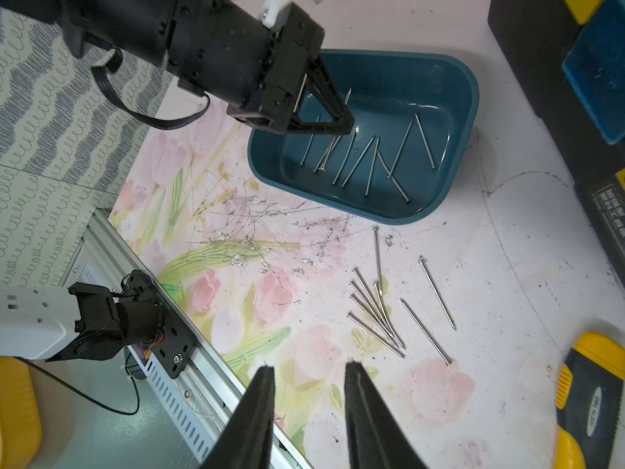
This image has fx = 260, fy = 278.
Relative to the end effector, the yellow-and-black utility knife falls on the right.
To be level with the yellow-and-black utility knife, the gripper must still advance 0.082 meters.
